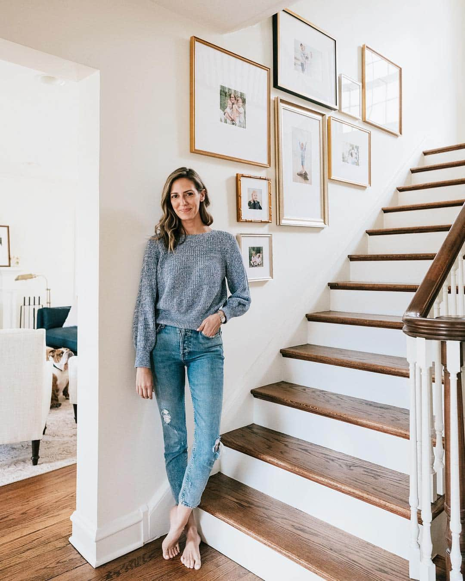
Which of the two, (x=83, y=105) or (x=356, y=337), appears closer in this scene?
(x=83, y=105)

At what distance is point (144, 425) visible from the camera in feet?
6.68

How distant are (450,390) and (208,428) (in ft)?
3.12

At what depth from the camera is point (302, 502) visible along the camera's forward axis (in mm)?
1932

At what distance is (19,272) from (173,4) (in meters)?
5.26

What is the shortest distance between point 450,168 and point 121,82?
2.79 m

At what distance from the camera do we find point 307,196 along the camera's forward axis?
108 inches

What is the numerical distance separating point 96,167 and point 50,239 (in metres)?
5.32

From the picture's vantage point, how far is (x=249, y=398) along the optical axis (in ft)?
8.09

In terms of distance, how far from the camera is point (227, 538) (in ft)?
6.26

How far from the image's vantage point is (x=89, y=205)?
6.22 ft

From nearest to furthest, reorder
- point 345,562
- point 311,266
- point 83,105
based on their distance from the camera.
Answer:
point 345,562, point 83,105, point 311,266

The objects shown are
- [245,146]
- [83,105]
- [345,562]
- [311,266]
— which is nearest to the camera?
[345,562]

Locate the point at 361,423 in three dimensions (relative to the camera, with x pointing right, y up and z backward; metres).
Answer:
(0.56, -0.58, -1.97)

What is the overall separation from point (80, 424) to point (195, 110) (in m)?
1.55

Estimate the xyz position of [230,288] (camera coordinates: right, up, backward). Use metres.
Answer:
(-0.01, 0.01, -2.00)

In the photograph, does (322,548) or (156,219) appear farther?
(156,219)

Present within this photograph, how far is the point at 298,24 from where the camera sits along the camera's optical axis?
267 cm

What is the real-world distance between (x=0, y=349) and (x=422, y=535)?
2.42m

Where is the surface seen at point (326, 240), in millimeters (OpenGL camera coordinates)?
(616, 330, -2945)

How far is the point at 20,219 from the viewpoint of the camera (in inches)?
250

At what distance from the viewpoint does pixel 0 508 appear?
2.30 meters

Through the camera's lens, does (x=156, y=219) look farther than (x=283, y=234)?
No
